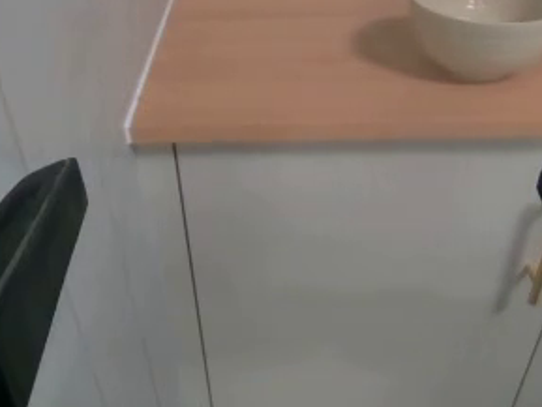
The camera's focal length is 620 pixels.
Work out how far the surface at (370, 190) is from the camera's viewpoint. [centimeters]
51.7 cm from the camera.
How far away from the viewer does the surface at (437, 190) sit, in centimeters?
Estimated at 52.0 cm.
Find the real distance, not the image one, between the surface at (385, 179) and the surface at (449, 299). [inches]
That's roughly 6.8 in.
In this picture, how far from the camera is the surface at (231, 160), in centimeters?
About 49.3 cm.
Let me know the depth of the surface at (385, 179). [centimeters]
That's 50.9 cm.
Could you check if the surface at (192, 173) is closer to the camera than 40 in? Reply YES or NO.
YES.
